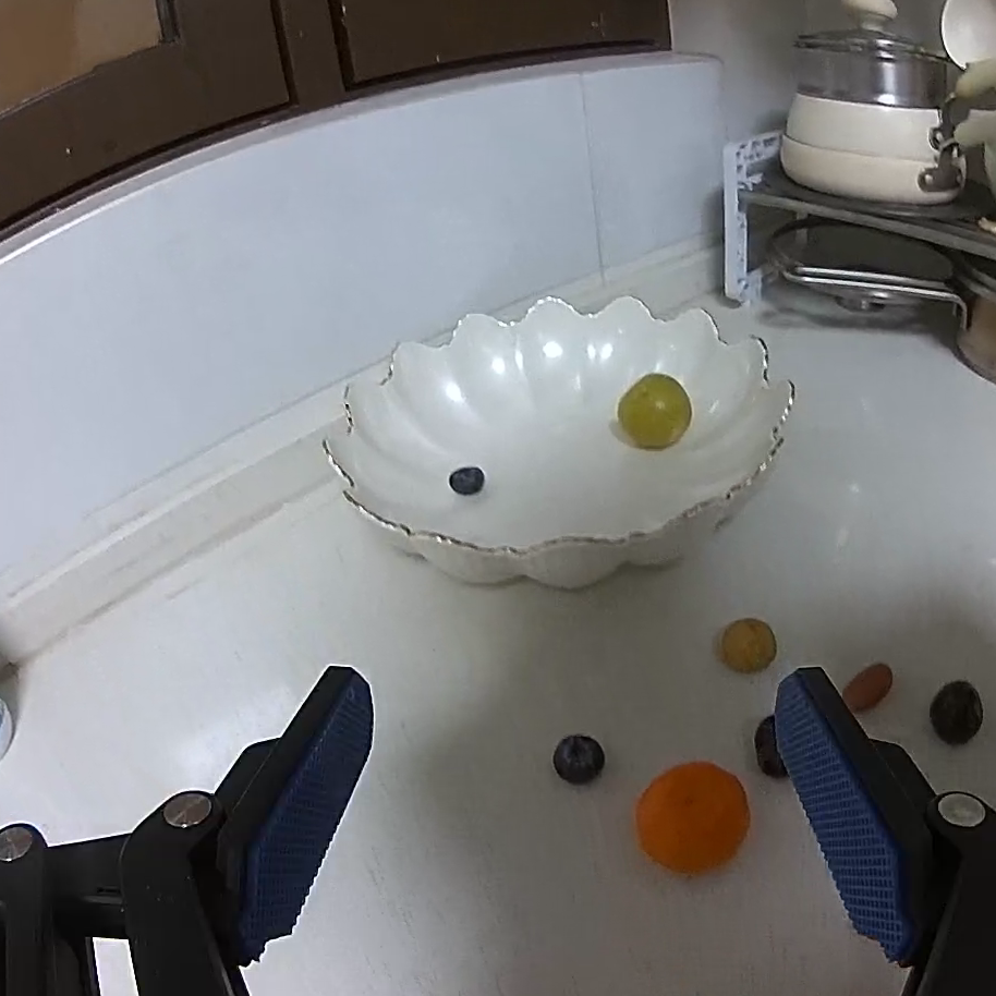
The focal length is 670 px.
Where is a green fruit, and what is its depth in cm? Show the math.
Pixel: (656, 407)
Edges: (629, 438), (681, 386)
Size in the image = √((681 - 629)² + (438 - 386)²) = 74 px
Real size ≈ 4.9 cm
Distance from the camera = focal length · real size / size in the image = 670 · 4.9 / 74 = 44.4 cm
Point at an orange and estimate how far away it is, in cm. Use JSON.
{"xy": [692, 815], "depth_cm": 22.6}
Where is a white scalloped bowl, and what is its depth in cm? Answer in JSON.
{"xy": [517, 402], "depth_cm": 50.2}
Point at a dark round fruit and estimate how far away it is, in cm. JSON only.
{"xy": [959, 716], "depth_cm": 25.4}
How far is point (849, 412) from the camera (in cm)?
48.0
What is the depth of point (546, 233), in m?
0.528
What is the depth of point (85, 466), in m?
0.359
